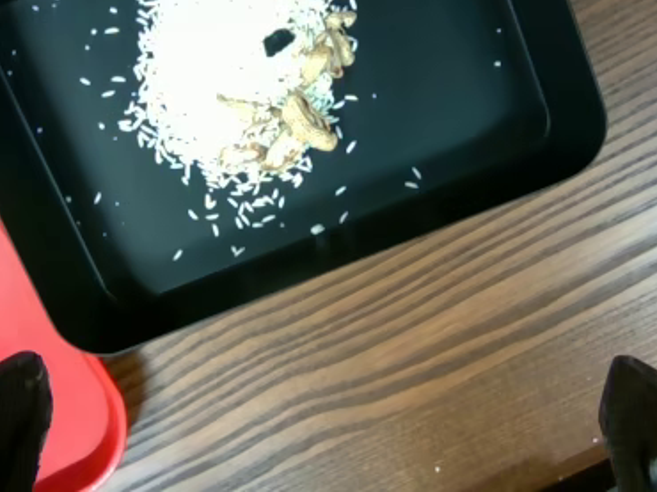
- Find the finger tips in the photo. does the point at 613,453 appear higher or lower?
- In the photo, the point at 613,453 appears lower than the finger tips.
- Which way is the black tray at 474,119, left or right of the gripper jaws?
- Right!
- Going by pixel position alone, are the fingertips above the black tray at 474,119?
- No.
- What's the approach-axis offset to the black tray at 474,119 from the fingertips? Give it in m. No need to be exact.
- 0.20 meters along the approach axis.
